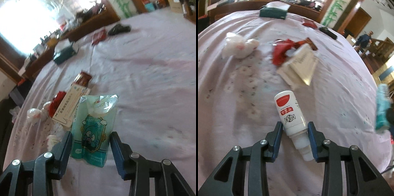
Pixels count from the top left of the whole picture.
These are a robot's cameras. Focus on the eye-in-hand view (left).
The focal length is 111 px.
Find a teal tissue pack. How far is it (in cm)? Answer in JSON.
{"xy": [94, 132], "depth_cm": 11.2}
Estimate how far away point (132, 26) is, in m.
0.375
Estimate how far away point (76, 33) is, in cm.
73.5
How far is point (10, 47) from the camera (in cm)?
102.7
